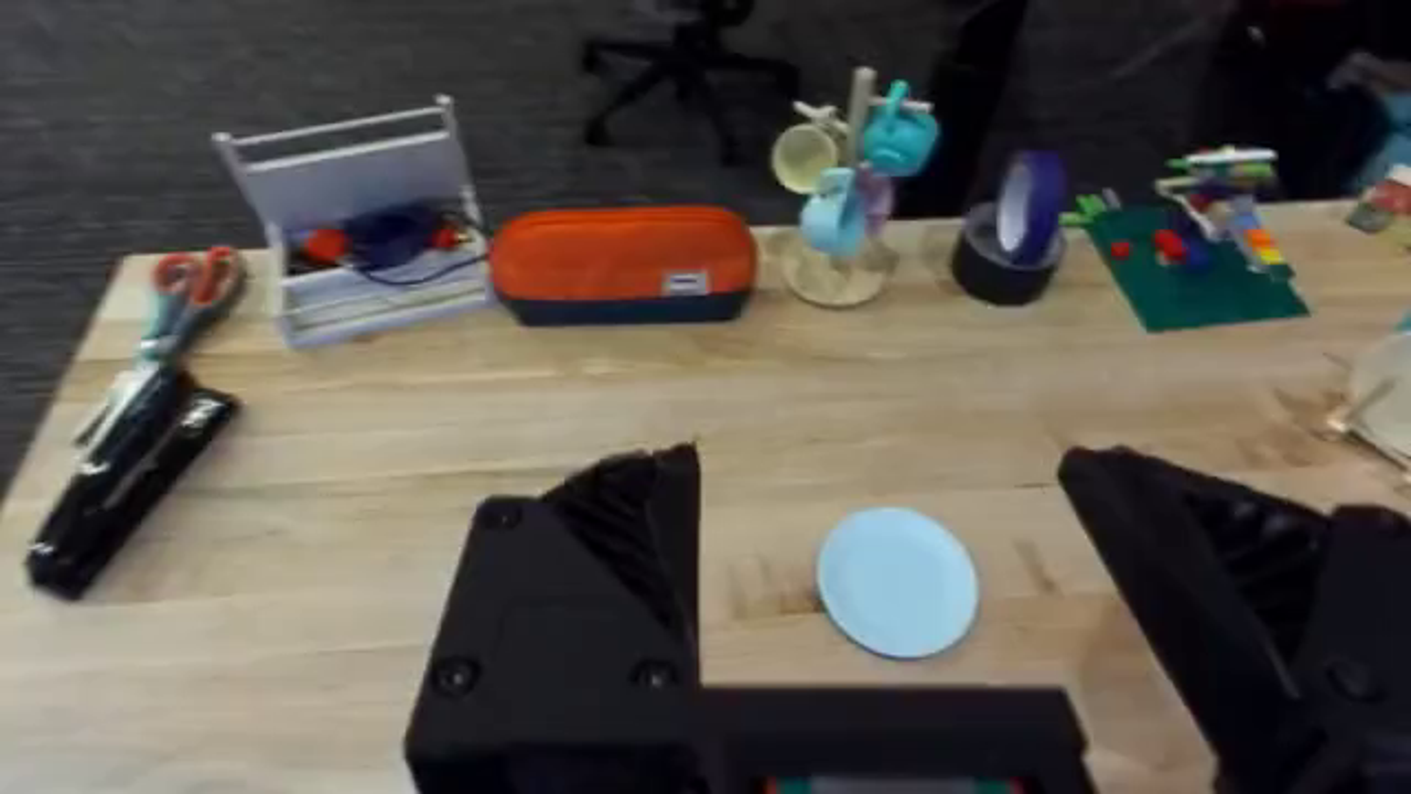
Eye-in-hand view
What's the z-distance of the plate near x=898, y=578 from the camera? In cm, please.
~58.5 centimetres
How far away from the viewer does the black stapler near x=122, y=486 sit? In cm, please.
~59.3 centimetres
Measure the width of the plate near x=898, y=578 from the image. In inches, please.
~4.6 inches
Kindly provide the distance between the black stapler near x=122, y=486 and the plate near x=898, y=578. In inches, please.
~22.7 inches
